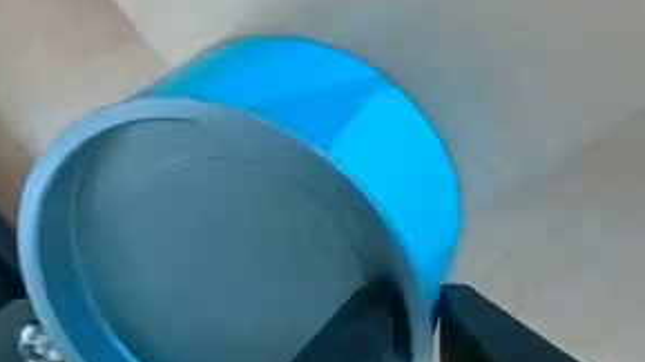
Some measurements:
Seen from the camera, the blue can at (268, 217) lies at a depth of 11.3 cm.
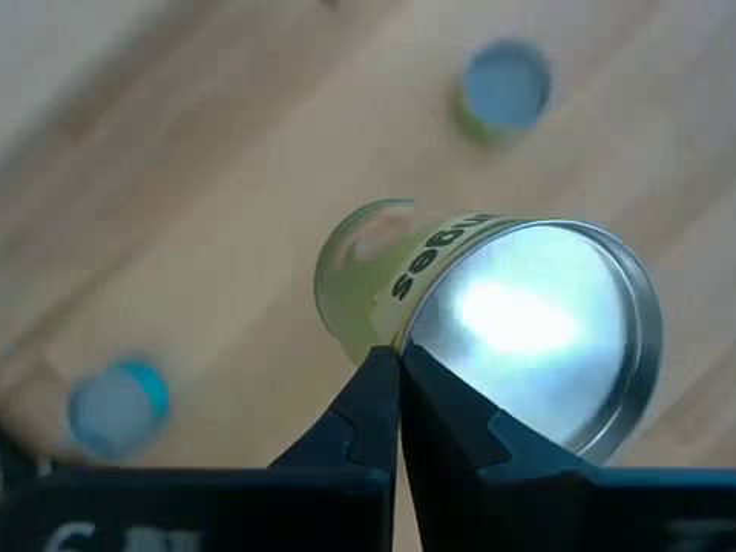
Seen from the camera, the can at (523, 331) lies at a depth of 13.4 cm.
